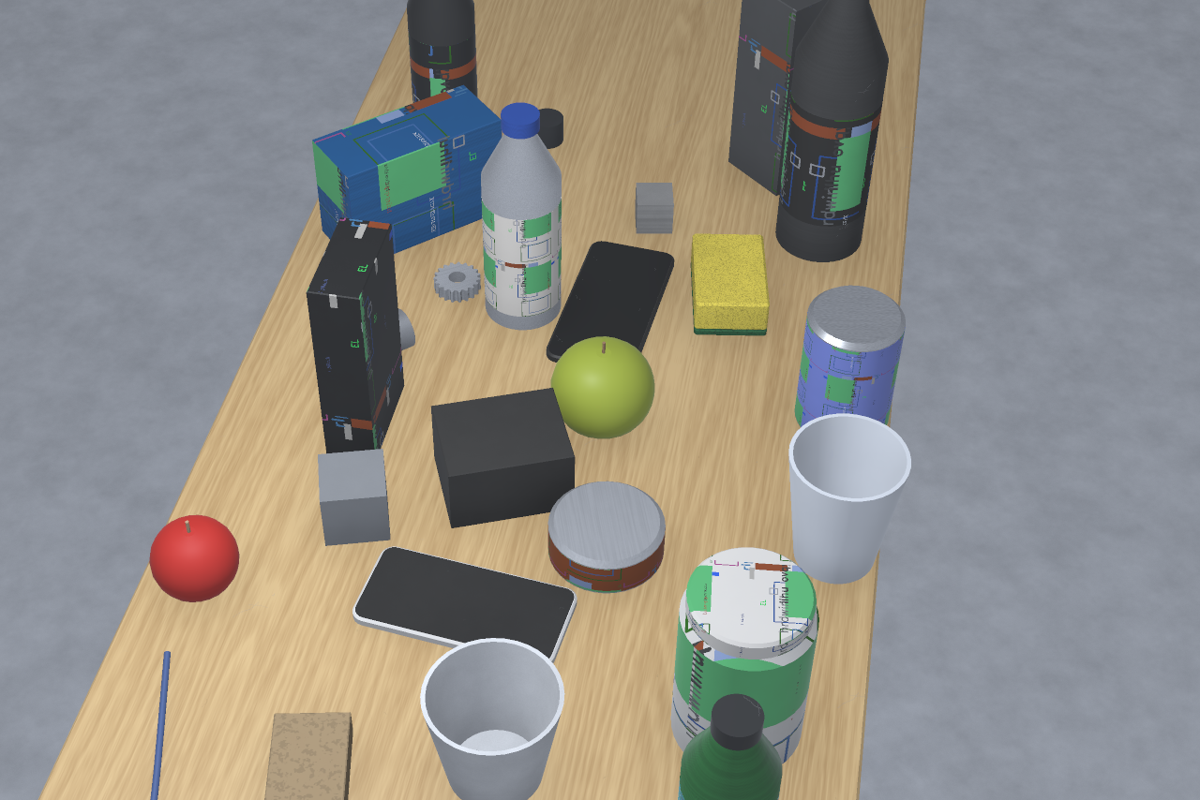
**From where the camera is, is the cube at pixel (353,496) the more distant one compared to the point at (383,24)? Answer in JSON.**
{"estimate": false}

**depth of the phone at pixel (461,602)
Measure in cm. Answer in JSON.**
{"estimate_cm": 128}

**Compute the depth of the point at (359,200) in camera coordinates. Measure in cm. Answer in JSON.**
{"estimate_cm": 151}

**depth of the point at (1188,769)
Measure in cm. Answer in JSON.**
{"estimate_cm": 206}

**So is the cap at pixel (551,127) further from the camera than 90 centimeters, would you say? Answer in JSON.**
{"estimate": true}

